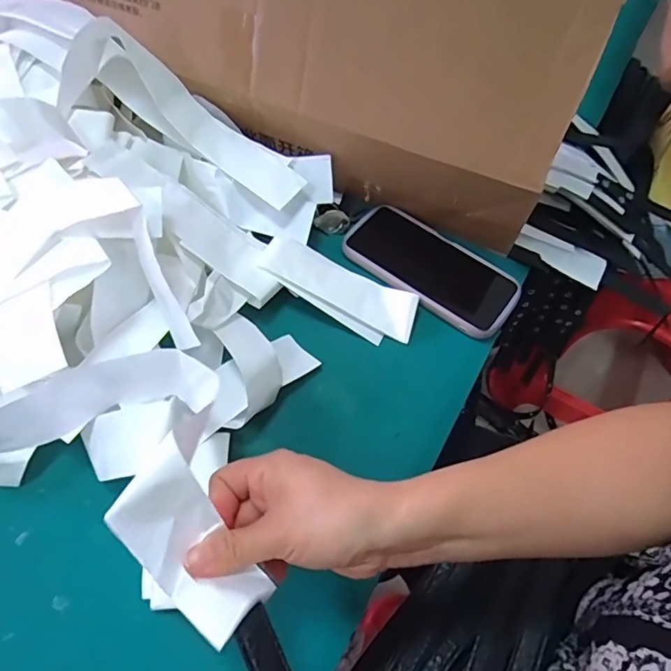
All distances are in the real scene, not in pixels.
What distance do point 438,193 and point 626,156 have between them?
406 mm

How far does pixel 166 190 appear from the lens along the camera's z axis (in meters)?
0.451

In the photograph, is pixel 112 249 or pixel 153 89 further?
pixel 153 89

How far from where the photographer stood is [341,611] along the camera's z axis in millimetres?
355

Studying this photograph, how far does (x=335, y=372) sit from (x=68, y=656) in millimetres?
267

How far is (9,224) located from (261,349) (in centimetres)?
21.0

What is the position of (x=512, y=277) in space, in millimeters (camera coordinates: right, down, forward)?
(174, -57, 509)

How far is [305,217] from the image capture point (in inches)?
19.87

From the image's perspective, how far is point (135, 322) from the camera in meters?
0.406

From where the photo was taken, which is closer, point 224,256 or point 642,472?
point 642,472

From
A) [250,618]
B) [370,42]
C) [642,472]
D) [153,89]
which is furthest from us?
[153,89]

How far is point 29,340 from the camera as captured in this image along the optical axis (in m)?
0.342

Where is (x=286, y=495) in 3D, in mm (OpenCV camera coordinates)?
(-27, 87, 282)

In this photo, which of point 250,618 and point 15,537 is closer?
point 250,618

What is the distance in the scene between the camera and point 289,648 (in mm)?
342

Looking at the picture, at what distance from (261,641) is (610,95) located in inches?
38.29

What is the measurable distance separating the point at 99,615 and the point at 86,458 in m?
0.107

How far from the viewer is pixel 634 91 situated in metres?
0.956

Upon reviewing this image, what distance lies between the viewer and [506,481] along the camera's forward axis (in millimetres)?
305

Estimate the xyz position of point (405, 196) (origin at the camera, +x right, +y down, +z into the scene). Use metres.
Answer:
(0.071, -0.141, 0.522)

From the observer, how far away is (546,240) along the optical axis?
0.545 meters

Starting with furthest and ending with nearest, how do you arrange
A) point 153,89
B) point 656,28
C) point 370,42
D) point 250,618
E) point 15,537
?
point 656,28, point 153,89, point 370,42, point 15,537, point 250,618

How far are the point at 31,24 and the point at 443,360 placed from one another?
47.4cm
